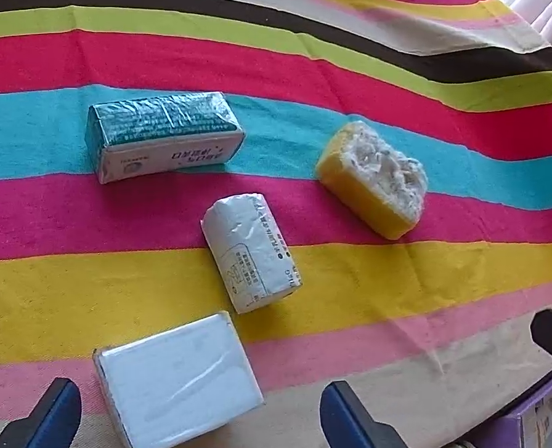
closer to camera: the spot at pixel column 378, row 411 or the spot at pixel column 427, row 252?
spot at pixel column 378, row 411
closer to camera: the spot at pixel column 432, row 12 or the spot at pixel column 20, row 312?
spot at pixel column 20, row 312
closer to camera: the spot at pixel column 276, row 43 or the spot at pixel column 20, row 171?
spot at pixel column 20, row 171
